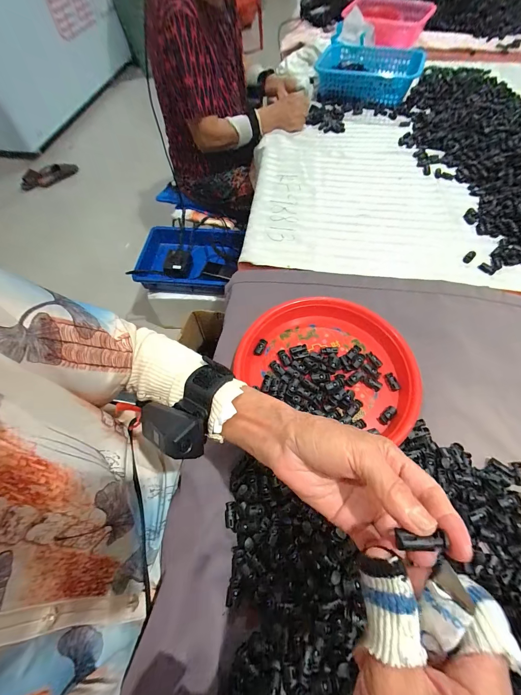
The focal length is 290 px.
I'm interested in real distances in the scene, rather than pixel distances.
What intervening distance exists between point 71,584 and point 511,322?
64.5 cm

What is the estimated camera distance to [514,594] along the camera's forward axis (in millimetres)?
297

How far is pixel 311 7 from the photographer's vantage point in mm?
1228

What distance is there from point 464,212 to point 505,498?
1.844 feet

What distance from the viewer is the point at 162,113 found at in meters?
0.850

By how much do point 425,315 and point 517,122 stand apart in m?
0.645

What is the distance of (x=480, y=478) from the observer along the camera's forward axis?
35.8 centimetres

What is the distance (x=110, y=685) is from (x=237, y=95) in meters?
1.288

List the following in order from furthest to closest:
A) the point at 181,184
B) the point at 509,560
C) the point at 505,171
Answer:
the point at 181,184 → the point at 505,171 → the point at 509,560

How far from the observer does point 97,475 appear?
247mm

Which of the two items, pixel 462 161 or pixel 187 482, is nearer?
pixel 187 482

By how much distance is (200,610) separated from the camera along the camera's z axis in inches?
11.36

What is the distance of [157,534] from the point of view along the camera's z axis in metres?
0.315

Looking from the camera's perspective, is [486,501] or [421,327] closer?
[486,501]

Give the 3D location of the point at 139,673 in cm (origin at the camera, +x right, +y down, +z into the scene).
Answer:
(-10.6, 28.6, 25.4)

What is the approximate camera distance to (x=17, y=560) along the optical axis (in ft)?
0.632

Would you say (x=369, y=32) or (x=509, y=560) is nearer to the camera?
(x=509, y=560)

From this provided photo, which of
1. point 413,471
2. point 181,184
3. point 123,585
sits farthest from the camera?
point 181,184

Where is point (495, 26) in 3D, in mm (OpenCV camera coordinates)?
(903, -1233, 1112)

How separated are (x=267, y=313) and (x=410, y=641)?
38.4 centimetres

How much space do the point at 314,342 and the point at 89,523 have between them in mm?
356

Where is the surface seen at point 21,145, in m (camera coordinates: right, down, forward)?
(-1.370, -1.160, 1.663)

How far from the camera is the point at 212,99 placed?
716 mm
